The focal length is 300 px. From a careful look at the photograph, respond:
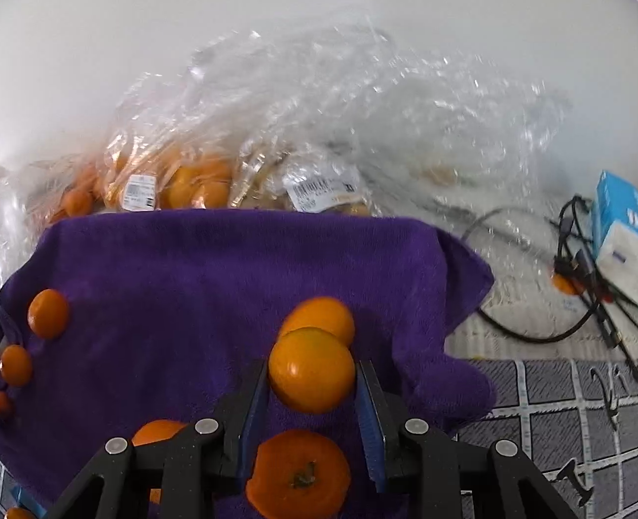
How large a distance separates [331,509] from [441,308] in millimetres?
101

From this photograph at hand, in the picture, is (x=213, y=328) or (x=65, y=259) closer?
(x=213, y=328)

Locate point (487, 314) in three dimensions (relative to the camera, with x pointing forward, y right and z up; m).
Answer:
(0.167, 0.106, -0.032)

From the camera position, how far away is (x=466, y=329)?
0.163m

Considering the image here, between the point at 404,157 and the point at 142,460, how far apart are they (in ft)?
0.789

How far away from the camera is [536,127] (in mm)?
181

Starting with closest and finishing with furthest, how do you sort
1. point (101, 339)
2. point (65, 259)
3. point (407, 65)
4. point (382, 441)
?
point (382, 441)
point (101, 339)
point (407, 65)
point (65, 259)

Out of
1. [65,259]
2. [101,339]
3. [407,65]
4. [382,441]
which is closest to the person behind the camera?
[382,441]

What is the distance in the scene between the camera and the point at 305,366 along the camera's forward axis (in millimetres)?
100

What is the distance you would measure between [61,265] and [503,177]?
0.399 m

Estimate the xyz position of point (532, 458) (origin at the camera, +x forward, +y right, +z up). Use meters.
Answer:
(0.099, 0.109, -0.095)

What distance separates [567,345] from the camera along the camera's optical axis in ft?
0.465

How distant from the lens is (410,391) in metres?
0.110

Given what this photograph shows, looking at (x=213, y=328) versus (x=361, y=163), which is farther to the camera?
(x=361, y=163)

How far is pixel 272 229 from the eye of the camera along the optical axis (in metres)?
0.188

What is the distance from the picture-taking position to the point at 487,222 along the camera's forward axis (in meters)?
0.213

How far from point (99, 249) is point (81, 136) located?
0.893 feet

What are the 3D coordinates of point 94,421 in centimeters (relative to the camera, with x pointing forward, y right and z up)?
(12.2, -13.2, -9.1)

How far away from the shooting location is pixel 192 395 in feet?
0.451

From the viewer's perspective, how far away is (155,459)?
5.9cm

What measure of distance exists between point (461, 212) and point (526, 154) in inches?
3.17

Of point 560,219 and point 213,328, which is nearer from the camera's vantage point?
point 213,328

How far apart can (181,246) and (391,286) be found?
146 millimetres
